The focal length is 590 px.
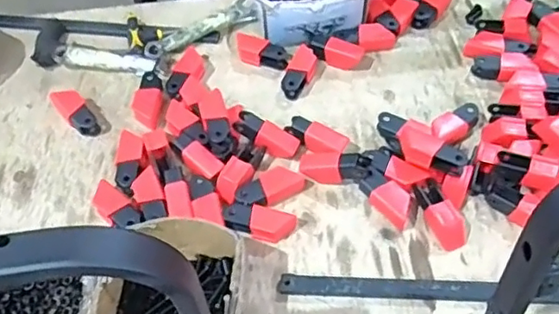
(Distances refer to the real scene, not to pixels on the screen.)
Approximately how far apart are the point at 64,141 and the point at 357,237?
0.42 metres

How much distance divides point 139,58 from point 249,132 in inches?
9.26

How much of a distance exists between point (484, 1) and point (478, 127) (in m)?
0.28

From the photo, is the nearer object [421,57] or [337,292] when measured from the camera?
[337,292]

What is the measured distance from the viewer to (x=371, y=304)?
0.68 metres

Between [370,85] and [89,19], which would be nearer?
[370,85]

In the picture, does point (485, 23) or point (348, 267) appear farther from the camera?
point (485, 23)

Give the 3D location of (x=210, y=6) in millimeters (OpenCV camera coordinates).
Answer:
(-115, -250, 980)

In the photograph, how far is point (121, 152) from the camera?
0.78 m

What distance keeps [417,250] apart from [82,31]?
2.021 feet

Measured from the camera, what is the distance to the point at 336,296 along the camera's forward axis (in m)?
0.68

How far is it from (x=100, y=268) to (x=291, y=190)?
16.06 inches

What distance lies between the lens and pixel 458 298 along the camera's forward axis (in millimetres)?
670

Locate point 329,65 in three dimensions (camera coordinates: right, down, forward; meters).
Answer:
(0.076, -0.138, 0.886)

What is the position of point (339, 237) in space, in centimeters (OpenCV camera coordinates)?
(7.3, 9.9, 72.4)

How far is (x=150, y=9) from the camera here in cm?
96.9

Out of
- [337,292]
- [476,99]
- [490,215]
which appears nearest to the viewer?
[337,292]

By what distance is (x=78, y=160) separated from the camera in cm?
80.1

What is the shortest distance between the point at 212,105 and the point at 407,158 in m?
0.26

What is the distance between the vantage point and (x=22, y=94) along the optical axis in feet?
2.87

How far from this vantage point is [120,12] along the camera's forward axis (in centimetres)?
99.8

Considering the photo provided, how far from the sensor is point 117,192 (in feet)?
2.47

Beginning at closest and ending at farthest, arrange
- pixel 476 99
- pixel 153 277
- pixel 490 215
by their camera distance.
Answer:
pixel 153 277, pixel 490 215, pixel 476 99
